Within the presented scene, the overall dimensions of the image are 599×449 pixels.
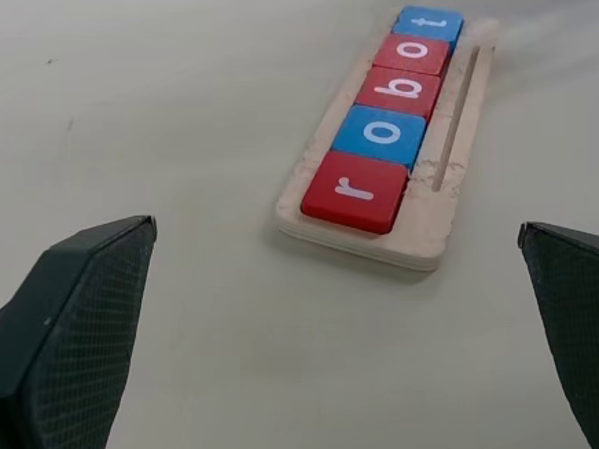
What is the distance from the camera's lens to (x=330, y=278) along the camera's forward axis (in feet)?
0.562

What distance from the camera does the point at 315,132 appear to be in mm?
209

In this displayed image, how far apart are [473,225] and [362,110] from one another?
6.3 centimetres

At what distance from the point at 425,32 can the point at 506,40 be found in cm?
4.5

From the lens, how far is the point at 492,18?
0.856ft

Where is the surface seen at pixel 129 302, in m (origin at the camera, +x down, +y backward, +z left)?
(0.012, -0.087, 0.027)

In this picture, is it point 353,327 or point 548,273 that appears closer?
point 548,273

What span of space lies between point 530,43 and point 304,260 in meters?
0.171

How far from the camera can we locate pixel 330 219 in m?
0.177

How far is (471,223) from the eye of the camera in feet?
0.604

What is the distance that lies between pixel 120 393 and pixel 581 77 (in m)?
0.237

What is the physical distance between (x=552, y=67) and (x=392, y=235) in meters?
0.137

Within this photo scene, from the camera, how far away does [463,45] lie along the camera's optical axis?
24.5cm

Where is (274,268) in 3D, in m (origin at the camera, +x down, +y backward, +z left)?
(0.014, -0.175, 0.008)

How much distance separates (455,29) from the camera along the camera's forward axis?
0.247 m

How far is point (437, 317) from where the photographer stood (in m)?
0.157

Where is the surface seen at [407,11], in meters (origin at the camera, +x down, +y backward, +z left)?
(-0.104, -0.261, -0.053)

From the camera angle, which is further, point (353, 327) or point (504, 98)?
point (504, 98)

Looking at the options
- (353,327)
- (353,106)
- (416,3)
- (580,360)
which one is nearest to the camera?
(580,360)

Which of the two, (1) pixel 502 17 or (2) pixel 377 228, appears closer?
(2) pixel 377 228

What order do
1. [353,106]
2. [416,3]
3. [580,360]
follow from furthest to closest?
[416,3] → [353,106] → [580,360]

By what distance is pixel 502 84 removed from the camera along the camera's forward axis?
240 millimetres

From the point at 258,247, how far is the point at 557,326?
0.107 meters
